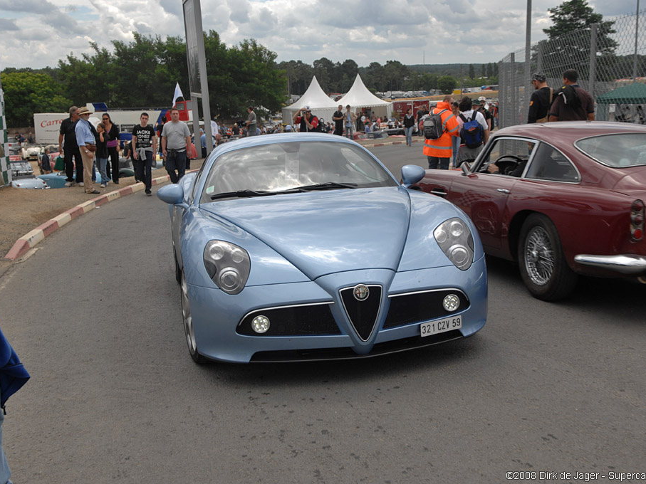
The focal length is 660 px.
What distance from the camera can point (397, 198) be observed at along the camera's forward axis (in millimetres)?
4783

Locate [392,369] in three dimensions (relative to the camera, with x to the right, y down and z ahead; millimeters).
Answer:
(417, 760, 3965)

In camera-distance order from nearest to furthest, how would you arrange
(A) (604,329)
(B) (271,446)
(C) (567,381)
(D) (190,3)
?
(B) (271,446), (C) (567,381), (A) (604,329), (D) (190,3)

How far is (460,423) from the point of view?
324 cm

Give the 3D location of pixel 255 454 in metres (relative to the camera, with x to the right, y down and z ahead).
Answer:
(-0.31, 0.97, 3.03)

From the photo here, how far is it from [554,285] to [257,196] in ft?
7.87

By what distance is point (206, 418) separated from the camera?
3.44 meters

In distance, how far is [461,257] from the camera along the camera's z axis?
161 inches

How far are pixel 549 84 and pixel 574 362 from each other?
33.4ft

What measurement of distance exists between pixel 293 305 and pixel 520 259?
2.68 metres

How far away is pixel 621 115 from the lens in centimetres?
1017

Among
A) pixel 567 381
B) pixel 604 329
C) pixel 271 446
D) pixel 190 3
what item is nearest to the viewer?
pixel 271 446

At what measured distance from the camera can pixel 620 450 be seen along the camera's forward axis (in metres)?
2.90

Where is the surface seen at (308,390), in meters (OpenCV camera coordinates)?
(-0.08, 0.84, 3.74)

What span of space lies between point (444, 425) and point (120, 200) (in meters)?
12.5

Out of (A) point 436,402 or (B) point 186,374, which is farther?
(B) point 186,374

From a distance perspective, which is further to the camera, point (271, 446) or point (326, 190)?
point (326, 190)

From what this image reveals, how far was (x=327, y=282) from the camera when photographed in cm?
369

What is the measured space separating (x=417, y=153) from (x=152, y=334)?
66.8 ft

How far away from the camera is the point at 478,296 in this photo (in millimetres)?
4040

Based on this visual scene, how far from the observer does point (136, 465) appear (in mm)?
2977

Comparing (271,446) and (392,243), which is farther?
(392,243)

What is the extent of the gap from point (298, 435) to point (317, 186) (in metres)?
2.30
